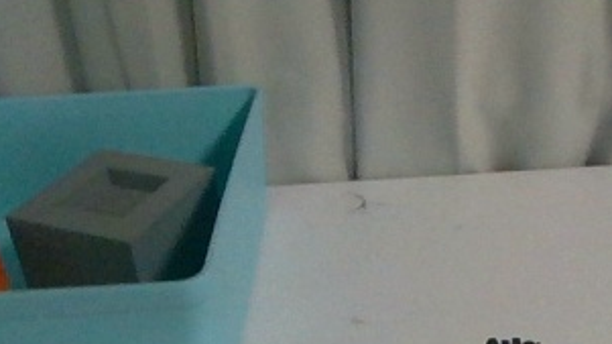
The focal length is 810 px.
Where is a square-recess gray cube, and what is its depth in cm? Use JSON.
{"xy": [108, 226], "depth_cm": 47.1}
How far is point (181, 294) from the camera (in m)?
0.398
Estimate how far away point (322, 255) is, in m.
0.594
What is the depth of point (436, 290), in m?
0.556
